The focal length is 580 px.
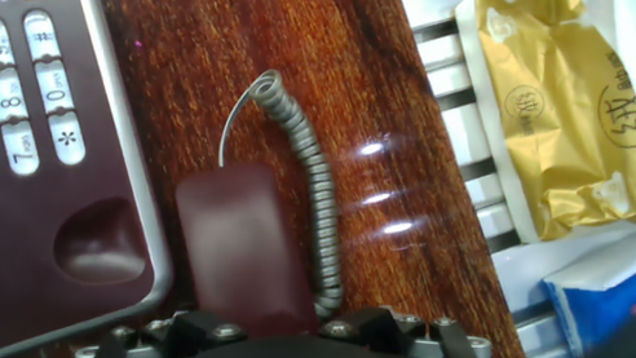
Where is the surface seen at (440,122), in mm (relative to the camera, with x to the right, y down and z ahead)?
(64, -30, 310)

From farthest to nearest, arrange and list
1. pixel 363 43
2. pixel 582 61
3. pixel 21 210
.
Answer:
pixel 363 43 > pixel 582 61 > pixel 21 210

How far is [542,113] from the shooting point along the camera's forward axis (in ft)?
0.940

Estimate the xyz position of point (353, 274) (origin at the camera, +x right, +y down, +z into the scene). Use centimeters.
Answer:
(1.7, 4.7, 29.2)

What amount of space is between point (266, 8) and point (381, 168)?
0.336 feet

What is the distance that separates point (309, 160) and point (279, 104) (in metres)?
0.032

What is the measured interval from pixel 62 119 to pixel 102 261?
62mm

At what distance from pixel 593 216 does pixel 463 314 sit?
0.078 m

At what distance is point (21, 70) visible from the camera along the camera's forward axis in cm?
23.9

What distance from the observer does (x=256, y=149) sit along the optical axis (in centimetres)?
28.9

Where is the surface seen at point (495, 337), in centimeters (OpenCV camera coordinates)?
(8.9, 8.0, 30.3)

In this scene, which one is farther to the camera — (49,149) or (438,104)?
(438,104)

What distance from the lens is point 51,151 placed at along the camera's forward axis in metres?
0.237

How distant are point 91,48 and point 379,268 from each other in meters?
0.171

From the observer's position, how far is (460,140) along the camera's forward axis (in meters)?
0.314

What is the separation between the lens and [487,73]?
29.5 centimetres

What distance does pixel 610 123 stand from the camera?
27.5cm

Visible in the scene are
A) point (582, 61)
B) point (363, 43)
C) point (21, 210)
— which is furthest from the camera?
point (363, 43)

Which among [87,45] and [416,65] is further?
[416,65]

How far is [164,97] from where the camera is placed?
0.928 feet

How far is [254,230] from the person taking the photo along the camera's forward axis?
252 mm

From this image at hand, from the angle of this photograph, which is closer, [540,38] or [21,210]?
[21,210]

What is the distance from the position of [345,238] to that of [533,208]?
0.091 m
